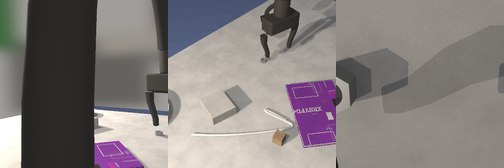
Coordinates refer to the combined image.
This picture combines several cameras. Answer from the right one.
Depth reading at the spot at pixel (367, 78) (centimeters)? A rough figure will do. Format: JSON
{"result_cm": 12}

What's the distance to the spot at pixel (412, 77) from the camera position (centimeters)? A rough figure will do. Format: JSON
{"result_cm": 12}

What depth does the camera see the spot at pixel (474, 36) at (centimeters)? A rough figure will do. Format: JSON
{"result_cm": 11}

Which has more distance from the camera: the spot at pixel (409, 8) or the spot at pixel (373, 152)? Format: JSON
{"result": "spot at pixel (373, 152)"}

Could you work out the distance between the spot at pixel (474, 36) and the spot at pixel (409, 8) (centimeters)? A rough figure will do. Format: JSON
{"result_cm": 3}

